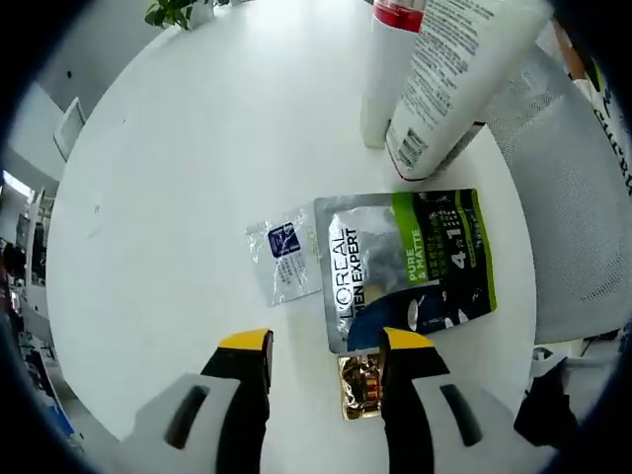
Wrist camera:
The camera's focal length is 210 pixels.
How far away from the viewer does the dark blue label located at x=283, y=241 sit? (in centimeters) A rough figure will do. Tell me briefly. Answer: From the lens, the dark blue label located at x=283, y=241 is about 16 cm away.
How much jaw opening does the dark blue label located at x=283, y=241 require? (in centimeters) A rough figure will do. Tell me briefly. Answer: The estimated width of the dark blue label located at x=283, y=241 is 2 cm.
